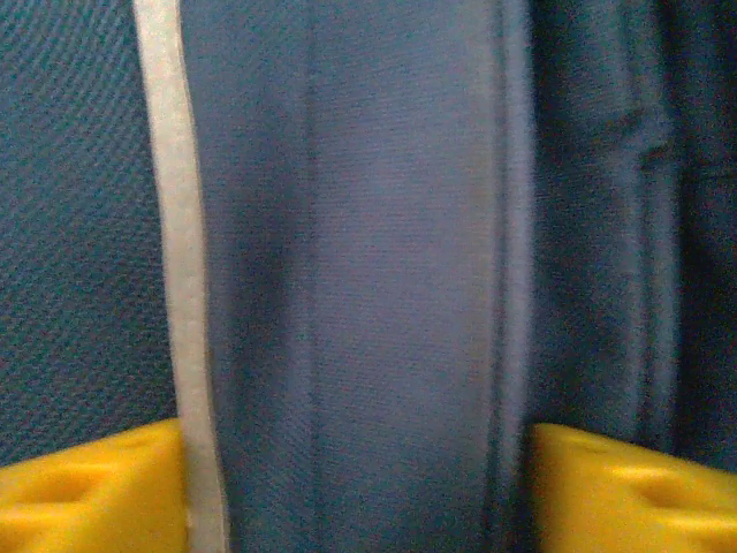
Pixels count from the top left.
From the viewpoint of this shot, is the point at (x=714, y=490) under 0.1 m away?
Yes
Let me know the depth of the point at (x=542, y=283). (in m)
0.094 m
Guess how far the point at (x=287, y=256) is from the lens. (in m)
0.094 m
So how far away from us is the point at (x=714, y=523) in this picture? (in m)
0.059 m
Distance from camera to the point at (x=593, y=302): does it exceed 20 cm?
No
